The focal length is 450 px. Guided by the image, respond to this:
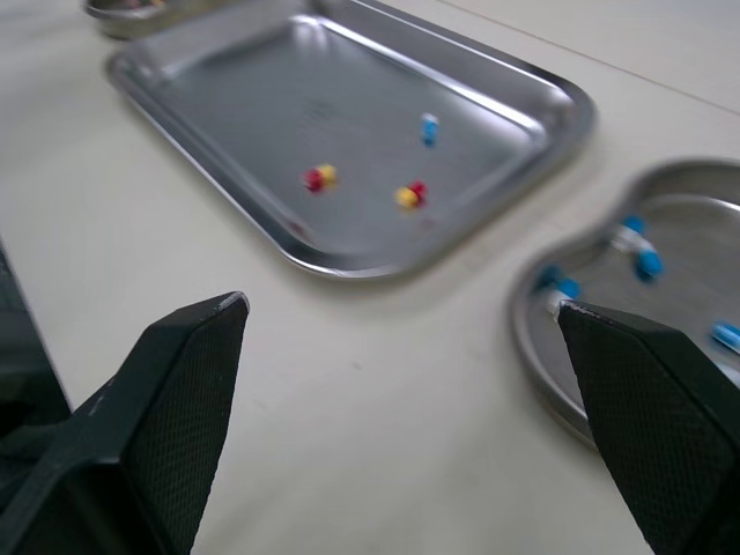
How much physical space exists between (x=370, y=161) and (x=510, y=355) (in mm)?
151

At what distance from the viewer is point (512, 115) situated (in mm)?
296

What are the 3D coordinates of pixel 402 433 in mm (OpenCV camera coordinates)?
(13, 58, 167)

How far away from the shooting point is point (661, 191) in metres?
0.223

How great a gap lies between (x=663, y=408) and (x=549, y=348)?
0.349 ft

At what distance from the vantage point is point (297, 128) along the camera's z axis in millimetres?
306

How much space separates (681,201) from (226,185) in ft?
0.772

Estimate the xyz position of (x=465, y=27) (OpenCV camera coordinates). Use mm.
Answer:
(85, -216, 384)

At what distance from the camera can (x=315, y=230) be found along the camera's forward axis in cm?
23.9

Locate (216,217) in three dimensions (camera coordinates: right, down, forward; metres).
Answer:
(-0.084, -0.033, 0.251)

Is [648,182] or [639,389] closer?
[639,389]

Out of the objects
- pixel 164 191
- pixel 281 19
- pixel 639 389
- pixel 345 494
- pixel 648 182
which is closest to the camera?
pixel 639 389

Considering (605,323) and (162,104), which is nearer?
(605,323)

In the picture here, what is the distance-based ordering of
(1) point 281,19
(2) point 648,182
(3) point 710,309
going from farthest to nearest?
(1) point 281,19
(2) point 648,182
(3) point 710,309

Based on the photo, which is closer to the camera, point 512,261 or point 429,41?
point 512,261

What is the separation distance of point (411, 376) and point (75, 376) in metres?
0.145

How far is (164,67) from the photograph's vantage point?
35.2cm

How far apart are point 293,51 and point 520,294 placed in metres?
0.304

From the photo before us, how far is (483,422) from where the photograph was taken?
16.6 cm

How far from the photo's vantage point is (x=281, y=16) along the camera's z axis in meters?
0.387

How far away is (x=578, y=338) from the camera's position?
0.310ft

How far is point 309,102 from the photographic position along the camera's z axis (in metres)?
0.328
